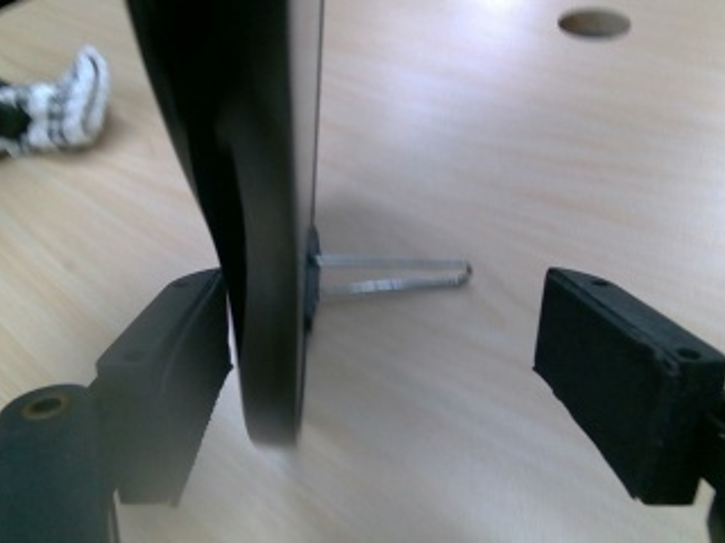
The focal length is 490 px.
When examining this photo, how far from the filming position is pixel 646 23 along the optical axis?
35.9 cm

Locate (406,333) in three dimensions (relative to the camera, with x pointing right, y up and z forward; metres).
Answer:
(0.019, -0.027, 0.213)

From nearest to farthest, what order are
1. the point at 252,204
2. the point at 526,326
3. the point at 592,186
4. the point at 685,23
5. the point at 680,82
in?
the point at 252,204
the point at 526,326
the point at 592,186
the point at 680,82
the point at 685,23

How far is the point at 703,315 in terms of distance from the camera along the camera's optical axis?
20.8cm

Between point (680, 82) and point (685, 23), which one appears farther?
point (685, 23)

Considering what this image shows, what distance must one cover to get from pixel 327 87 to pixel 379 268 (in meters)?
0.169

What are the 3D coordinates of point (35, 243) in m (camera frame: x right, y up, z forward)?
(-0.186, 0.016, 0.269)

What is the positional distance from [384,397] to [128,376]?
0.142 metres

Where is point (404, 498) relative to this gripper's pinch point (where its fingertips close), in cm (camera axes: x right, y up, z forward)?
(1.1, -7.2, 5.8)

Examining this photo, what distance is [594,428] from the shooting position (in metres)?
0.084

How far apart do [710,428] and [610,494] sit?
11.8cm

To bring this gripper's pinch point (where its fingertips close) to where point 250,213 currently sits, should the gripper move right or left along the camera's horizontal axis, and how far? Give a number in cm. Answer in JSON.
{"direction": "left", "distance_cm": 1.9}

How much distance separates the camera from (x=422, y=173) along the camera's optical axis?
0.278 m

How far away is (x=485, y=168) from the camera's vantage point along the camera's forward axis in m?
0.276

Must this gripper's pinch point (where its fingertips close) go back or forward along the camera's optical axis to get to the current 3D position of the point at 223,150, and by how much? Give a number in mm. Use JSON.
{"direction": "back", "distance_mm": 42}

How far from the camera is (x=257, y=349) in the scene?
0.300ft

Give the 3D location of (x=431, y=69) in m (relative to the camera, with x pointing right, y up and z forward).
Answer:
(0.048, 0.142, 0.346)

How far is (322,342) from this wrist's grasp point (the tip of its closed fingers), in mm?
106

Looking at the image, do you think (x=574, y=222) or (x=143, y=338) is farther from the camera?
(x=574, y=222)

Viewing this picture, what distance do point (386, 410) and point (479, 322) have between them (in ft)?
0.186

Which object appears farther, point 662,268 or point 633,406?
point 662,268

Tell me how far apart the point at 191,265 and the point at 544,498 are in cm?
18.6

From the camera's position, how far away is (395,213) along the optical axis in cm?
26.0

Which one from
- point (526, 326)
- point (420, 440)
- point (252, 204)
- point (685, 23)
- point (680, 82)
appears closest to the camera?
point (252, 204)

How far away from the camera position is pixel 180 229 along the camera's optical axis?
0.869 ft

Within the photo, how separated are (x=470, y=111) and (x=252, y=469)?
0.794 ft

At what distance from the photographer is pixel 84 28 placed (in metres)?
0.450
